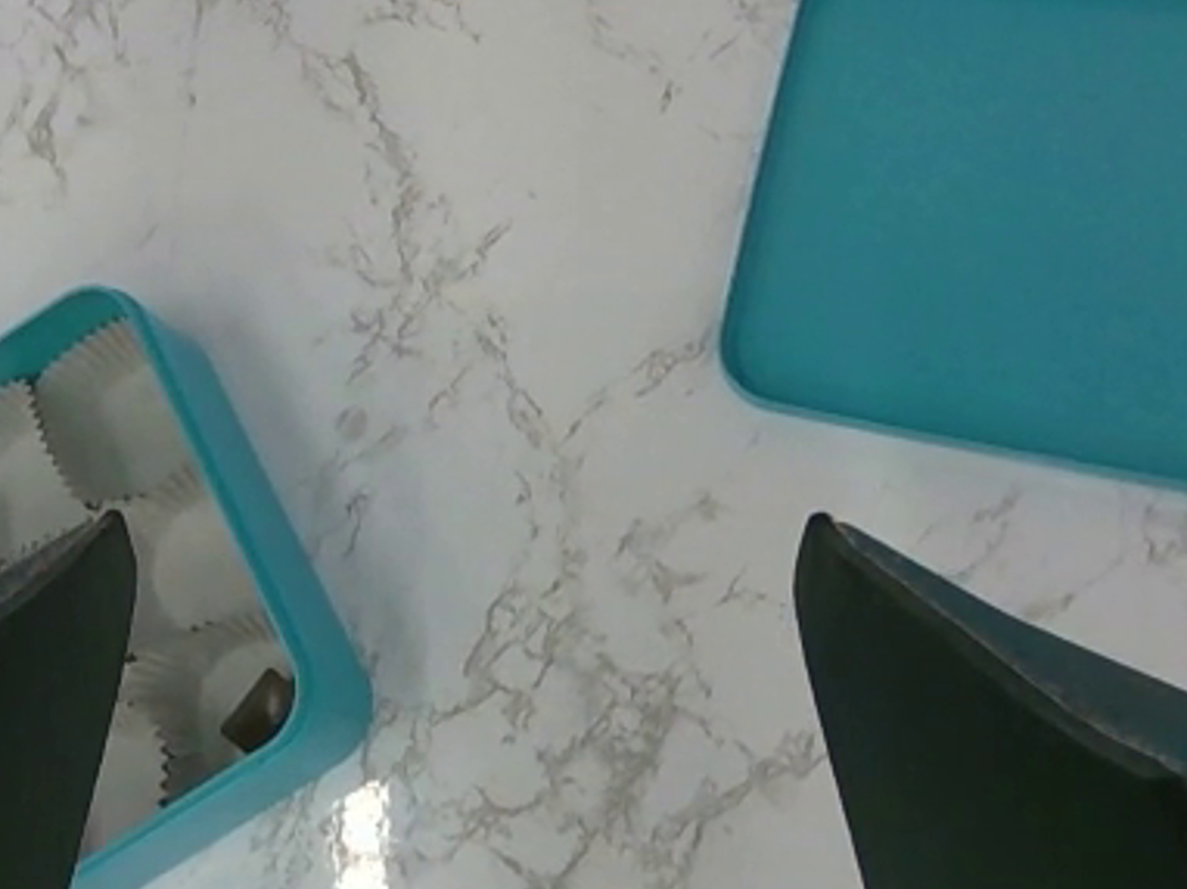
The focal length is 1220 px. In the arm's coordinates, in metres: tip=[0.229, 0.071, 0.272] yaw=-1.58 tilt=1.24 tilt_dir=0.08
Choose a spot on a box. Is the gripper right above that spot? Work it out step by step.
Box: at (247, 791)
Spot straight below the gripper: (686, 731)
Gap right in the picture ≈ -0.133 m
Gap up in the picture ≈ -0.017 m
Picture right, in the arm's axes = (cos(yaw), sin(yaw)) = (cos(-1.58), sin(-1.58)) = (-0.009, -1.000)
Picture up, in the arm's axes = (-sin(yaw), cos(yaw)) = (1.000, -0.009)
Move = gap right · picture right + gap up · picture up = -0.133 · (-0.009, -1.000) + (-0.017) · (1.000, -0.009) = (-0.016, 0.133) m
Target = tip + move = (0.229, 0.071) + (-0.016, 0.133) = (0.213, 0.204) m
Length of the move = √((-0.016)² + 0.133²) = 0.134 m
Lined up (within 0.02 m)? 0.134 ≥ 0.02, so no
